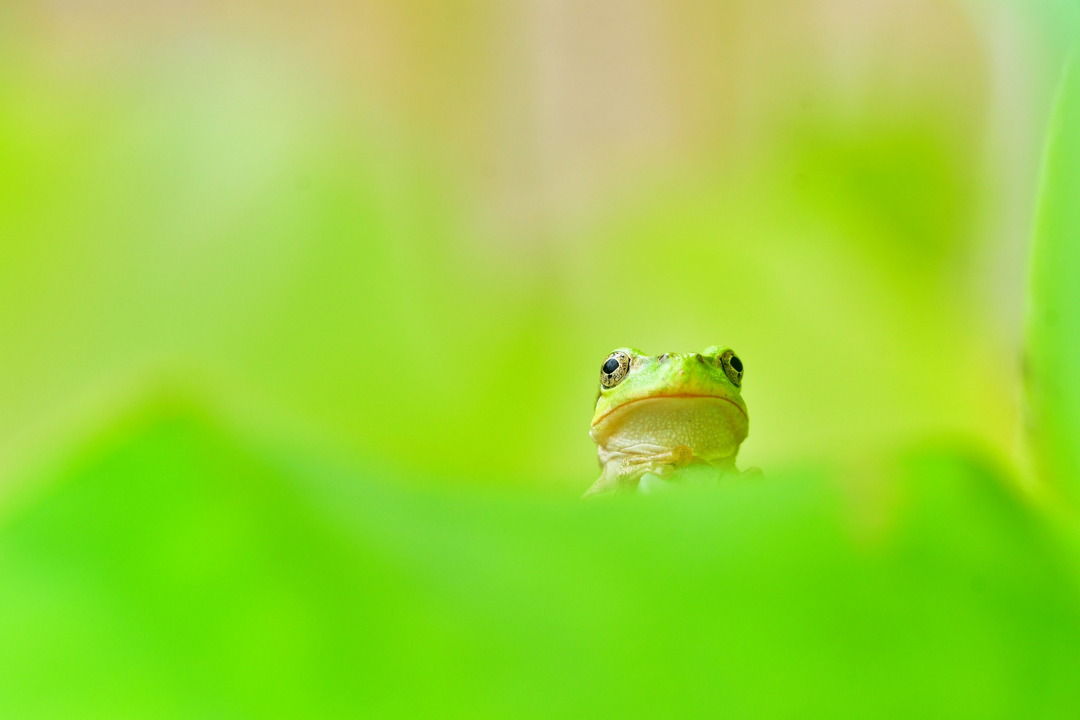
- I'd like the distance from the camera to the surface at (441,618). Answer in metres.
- About 0.043 metres
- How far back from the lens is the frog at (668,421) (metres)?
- About 0.097 metres
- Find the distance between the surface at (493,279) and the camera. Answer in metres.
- About 0.126 metres
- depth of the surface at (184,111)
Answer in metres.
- About 0.117 metres
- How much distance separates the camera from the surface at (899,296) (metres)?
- About 0.114 metres
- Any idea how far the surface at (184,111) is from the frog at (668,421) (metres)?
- About 0.059 metres
